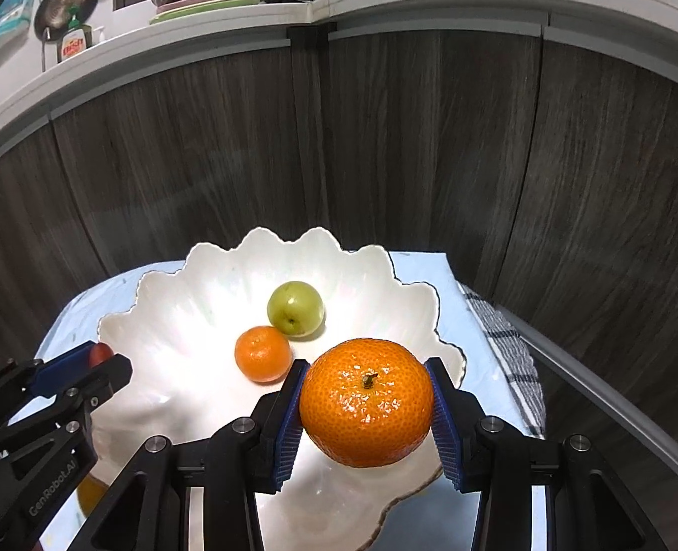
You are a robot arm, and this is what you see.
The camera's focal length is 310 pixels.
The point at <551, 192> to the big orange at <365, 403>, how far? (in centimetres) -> 26.3 centimeters
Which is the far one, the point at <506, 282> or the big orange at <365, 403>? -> the point at <506, 282>
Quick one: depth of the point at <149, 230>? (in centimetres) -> 43.0 centimeters
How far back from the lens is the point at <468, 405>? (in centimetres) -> 7.8 centimeters
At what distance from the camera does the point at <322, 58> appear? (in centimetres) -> 42.1 centimeters
